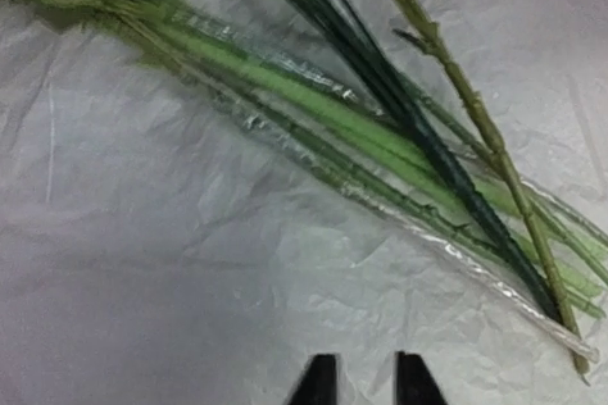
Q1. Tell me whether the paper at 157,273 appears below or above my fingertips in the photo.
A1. Above

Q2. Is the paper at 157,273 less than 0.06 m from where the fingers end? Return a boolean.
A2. False

